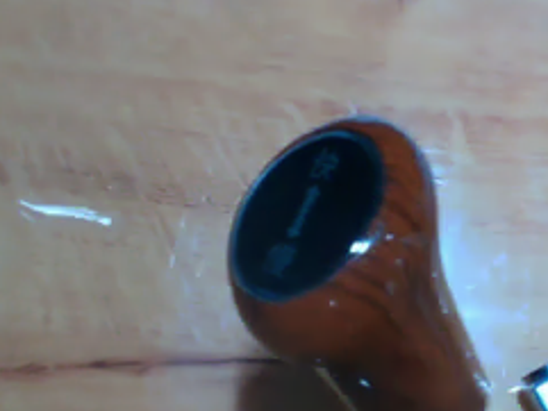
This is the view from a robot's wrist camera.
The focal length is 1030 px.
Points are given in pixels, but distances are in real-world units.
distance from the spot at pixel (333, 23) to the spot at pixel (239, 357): 14.2 cm
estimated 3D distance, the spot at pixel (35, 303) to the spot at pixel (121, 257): 3.8 cm
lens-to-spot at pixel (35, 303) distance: 41.0 cm
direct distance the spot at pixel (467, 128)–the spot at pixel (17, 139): 18.3 cm
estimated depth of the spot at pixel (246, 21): 42.7 cm
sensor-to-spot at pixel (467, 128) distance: 41.2 cm
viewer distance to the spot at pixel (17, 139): 42.3 cm
